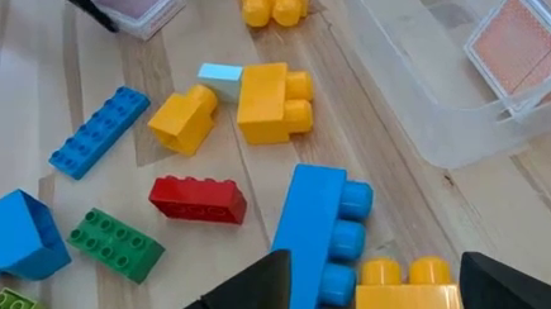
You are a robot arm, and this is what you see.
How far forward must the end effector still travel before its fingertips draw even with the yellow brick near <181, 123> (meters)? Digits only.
0.239
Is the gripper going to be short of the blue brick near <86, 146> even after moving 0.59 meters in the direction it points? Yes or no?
no
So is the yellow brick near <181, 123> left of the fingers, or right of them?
left
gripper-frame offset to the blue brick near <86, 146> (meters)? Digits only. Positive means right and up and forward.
(-0.229, -0.027, 0.251)
